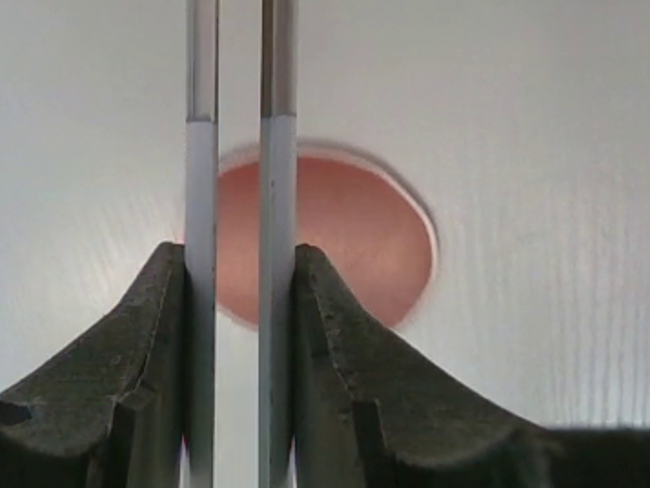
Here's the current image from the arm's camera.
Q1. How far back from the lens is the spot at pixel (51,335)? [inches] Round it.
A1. 12

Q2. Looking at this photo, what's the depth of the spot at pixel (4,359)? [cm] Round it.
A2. 32

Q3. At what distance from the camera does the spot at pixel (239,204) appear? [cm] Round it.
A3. 26

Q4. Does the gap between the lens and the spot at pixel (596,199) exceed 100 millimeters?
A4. yes

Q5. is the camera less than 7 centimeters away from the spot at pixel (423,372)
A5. no

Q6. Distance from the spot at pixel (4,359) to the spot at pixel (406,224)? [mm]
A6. 178

